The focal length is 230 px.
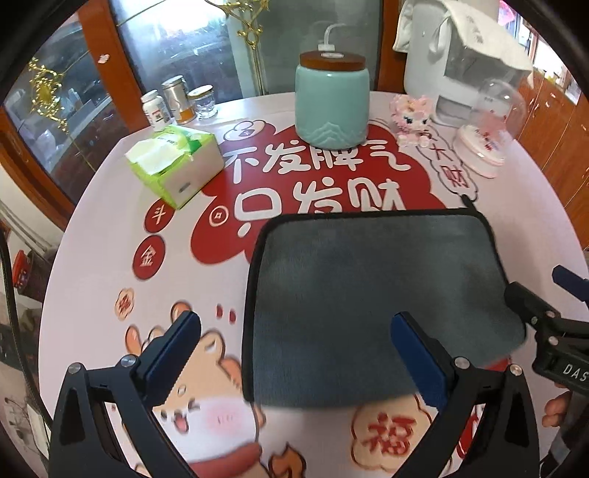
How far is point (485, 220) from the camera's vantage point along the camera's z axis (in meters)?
0.216

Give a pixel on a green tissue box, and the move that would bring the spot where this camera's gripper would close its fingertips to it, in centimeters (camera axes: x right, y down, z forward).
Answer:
[177, 166], offset (-14.2, -13.7, 10.9)

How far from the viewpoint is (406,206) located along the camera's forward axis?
0.828ft

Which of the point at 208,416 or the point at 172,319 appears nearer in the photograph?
the point at 208,416

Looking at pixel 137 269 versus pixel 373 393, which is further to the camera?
pixel 137 269

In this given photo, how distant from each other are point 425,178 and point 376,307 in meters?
0.211

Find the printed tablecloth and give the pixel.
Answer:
(110, 206)

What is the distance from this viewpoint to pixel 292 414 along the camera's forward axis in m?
0.158

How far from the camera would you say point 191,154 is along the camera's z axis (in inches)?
9.66

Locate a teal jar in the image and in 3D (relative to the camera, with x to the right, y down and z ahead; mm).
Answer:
(331, 107), at (50, -181, 245)

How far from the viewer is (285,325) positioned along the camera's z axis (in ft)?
0.610

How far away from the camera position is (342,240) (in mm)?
226

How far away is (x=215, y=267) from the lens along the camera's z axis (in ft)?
0.764

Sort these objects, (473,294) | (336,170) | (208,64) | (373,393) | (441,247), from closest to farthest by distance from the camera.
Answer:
(373,393) < (473,294) < (441,247) < (336,170) < (208,64)

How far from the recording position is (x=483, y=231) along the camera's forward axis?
21.1 centimetres

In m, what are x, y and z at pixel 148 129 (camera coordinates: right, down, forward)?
(-0.377, -0.313, 0.443)

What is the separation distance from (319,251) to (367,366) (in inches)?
4.63

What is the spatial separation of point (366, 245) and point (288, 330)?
0.113 metres

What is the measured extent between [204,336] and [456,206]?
0.346m

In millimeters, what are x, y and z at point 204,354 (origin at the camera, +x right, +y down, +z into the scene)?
(-84, 101, 189)
